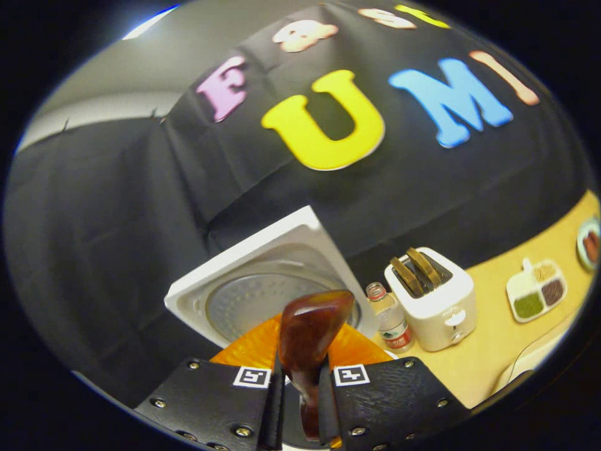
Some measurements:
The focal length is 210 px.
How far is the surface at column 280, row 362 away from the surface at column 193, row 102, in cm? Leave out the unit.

103.6

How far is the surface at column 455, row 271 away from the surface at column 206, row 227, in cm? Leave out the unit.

83.9

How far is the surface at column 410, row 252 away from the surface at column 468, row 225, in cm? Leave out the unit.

29.2

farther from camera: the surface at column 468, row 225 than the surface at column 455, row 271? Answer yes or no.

Yes.

